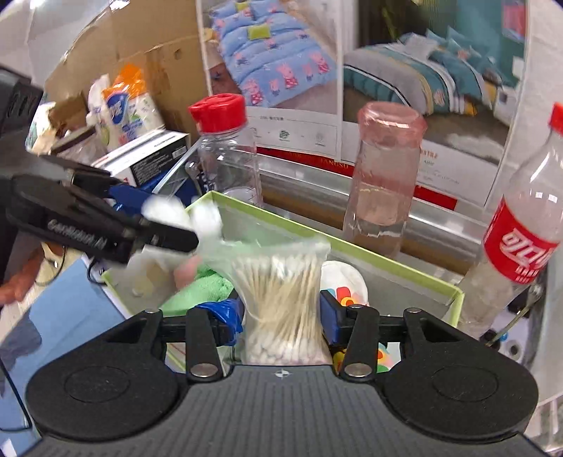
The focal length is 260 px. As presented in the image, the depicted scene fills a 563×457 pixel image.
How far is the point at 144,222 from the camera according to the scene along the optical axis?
0.14 m

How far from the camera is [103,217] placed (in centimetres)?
11.5

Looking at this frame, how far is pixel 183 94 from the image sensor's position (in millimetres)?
405

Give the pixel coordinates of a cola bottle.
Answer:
[517, 246]

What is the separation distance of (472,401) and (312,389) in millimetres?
37

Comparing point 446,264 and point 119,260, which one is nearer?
point 119,260

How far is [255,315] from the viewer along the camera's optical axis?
0.13m

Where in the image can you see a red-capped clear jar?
[229, 148]

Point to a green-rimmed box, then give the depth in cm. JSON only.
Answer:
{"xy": [405, 269], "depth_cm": 18.9}

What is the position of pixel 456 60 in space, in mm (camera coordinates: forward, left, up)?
(174, -170, 166)

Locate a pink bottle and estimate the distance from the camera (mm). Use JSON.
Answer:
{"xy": [384, 176], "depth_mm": 185}

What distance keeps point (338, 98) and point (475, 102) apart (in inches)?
6.13

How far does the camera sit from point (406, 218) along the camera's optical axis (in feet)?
0.67

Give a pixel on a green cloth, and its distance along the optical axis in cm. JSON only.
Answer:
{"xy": [197, 288], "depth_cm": 21.4}

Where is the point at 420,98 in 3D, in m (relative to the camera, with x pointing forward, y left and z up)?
(0.223, -0.145, 0.138)

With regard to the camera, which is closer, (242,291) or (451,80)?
(242,291)

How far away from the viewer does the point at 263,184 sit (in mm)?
333

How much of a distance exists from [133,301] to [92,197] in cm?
15.4

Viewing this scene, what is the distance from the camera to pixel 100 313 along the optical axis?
28.6 cm

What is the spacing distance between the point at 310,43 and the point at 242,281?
10.40 inches

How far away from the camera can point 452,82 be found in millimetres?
191

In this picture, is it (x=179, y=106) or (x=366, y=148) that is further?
(x=179, y=106)
